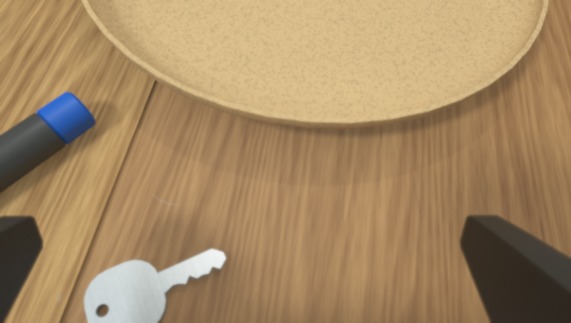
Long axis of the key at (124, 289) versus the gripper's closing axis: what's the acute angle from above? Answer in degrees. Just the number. 26
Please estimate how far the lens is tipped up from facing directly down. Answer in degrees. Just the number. 29
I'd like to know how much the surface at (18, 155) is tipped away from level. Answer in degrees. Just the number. 50
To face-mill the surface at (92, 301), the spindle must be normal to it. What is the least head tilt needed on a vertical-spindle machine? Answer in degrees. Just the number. 0
